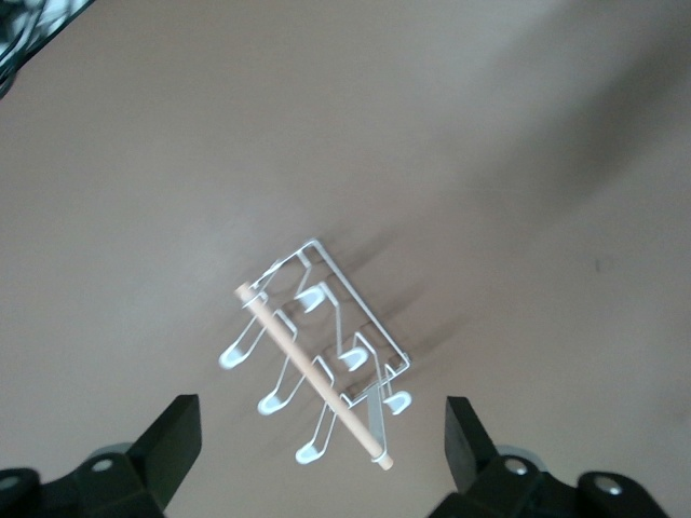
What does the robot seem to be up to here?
It seems to be approaching a white wire rack with a wooden rod, perhaps to pick it up.
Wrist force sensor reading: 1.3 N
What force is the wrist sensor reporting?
The wrist sensor is reporting a force of 1.3 N.
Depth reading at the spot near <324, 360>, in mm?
612 mm
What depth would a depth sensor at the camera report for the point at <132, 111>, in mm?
552 mm
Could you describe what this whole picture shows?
A white wire rack with looped hooks and a pale wooden rod lies on a plain greyish-beige surface. Two black gripper fingers reach in from the bottom corners, and some dark cables show in the top left corner. A soft shadow falls across the upper right.
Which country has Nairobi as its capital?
Nairobi is the capital of Kenya.
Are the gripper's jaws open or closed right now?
Open, spread wide apart.
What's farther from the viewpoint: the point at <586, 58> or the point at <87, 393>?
The point at <87, 393>
